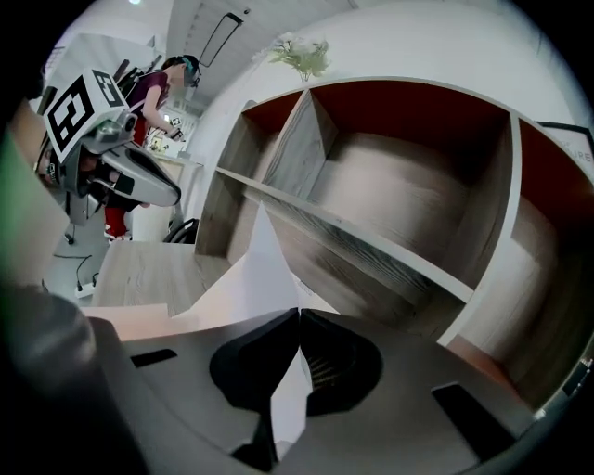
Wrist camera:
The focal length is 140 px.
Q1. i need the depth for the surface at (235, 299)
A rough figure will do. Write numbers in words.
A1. twenty-seven centimetres

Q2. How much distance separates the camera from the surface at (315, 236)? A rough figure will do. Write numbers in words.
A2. thirty-one centimetres

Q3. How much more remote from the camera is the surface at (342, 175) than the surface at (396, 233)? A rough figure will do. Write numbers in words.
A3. seven centimetres

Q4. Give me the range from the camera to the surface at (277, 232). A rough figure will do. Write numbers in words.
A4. thirty-nine centimetres

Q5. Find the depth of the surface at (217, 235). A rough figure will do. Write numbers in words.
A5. fifty-two centimetres

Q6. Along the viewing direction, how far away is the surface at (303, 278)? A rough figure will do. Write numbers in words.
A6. thirty-three centimetres

